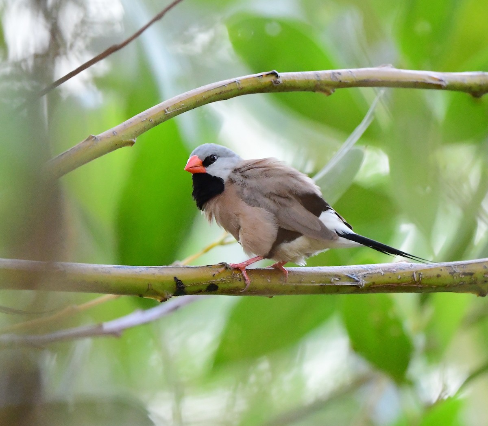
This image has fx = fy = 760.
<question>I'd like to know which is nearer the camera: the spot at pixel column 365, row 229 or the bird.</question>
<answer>the bird</answer>
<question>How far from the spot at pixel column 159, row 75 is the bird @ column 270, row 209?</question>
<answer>8.8 cm</answer>
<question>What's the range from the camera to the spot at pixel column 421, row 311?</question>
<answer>38.4 cm</answer>
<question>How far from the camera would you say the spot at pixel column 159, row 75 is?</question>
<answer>36.7 cm</answer>
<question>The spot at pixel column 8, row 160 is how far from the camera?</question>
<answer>25.0 cm</answer>
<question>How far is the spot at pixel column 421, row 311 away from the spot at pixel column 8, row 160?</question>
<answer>22.5 cm</answer>
